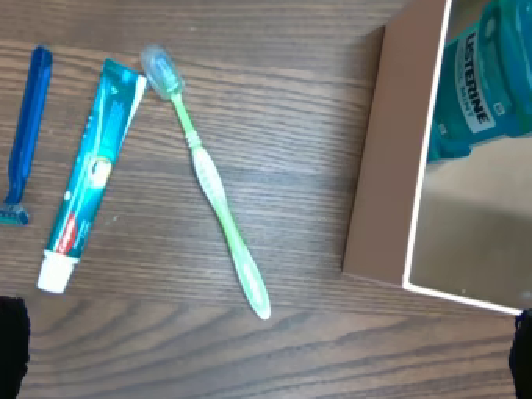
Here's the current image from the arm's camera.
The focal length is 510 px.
In the camera's view, which way would the handle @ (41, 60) need to slide to line up with the bottle @ (518, 58): left or right? Answer: right
Dragging a cursor across the photo from the left edge to the right edge, which would it pass first, the handle or the bottle @ (518, 58)? Answer: the handle
